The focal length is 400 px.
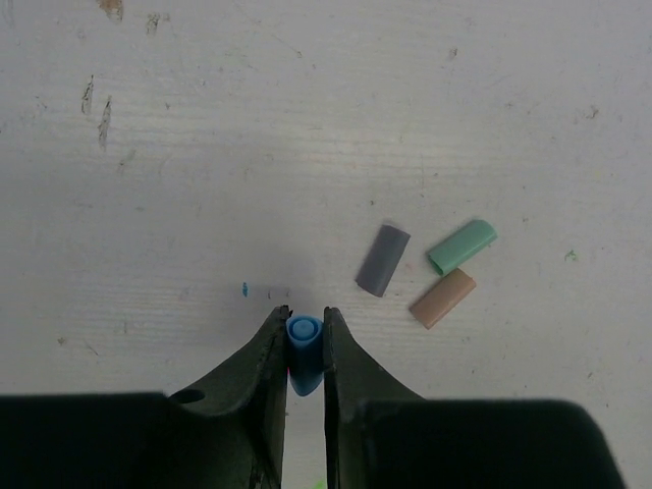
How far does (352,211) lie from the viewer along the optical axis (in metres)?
0.173

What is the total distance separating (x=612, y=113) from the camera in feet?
0.607

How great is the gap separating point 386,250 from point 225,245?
6.8 cm

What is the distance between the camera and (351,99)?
0.539ft

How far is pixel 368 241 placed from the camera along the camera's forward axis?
17.7 centimetres

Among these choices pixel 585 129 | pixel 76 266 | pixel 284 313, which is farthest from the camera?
pixel 585 129

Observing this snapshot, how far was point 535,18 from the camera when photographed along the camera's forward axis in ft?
0.559

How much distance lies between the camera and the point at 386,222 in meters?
0.177

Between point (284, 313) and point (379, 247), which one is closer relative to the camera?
point (284, 313)

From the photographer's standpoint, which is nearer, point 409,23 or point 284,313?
point 284,313

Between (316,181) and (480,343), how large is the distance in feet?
0.374

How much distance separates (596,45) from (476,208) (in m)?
0.091

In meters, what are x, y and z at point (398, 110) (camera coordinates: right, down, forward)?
(0.028, -0.058, 0.168)

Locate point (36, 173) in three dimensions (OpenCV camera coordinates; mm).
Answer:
(-113, -28, 150)

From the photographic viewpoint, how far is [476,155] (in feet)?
0.583

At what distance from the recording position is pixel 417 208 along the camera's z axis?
178 millimetres

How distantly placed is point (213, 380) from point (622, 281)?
214 mm

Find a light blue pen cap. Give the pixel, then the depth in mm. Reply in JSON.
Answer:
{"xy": [304, 344], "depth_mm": 118}
